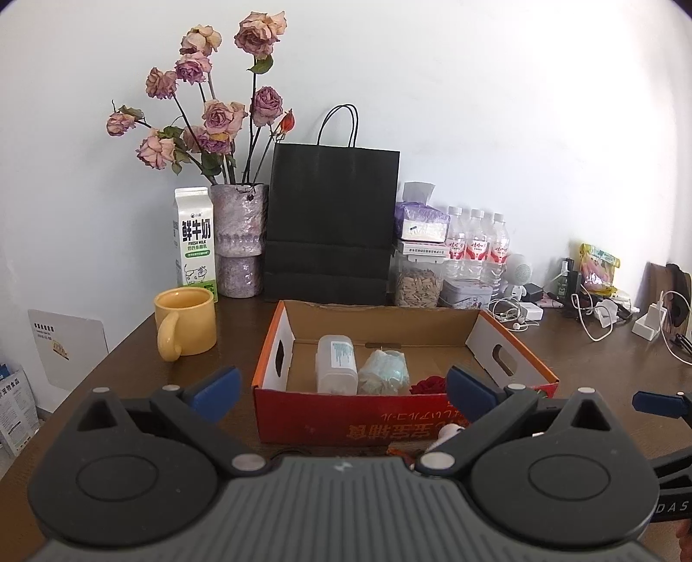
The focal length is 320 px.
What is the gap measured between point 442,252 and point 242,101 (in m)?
0.565

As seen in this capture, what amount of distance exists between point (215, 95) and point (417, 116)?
0.484m

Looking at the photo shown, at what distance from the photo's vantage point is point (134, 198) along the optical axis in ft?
2.252

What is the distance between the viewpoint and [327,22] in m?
0.582

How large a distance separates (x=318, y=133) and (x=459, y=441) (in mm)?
724

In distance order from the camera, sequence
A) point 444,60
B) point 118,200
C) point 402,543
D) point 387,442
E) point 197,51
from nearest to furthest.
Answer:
point 402,543 → point 387,442 → point 197,51 → point 444,60 → point 118,200

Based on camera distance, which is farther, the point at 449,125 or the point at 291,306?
the point at 449,125

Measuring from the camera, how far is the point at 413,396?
0.276 metres

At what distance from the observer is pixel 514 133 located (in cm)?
68.3

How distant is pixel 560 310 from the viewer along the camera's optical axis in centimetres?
74.3

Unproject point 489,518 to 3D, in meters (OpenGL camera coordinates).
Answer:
(0.025, -0.040, -0.041)

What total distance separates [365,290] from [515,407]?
0.589 meters

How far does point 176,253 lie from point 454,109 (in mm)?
706

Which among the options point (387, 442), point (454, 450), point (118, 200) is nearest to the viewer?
point (454, 450)

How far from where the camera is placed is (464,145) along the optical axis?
27.26 inches

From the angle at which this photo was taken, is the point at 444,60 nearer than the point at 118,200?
Yes

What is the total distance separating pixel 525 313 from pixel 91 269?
116.2 centimetres

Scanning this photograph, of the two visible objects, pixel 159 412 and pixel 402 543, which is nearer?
pixel 402 543

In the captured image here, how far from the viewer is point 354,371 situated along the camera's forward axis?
0.330 meters

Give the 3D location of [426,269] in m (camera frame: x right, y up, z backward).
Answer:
(0.173, 0.040, -0.665)

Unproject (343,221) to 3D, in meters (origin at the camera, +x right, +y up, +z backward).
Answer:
(-0.002, 0.132, -0.630)

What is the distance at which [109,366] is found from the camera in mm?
366

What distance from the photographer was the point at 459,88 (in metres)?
0.646
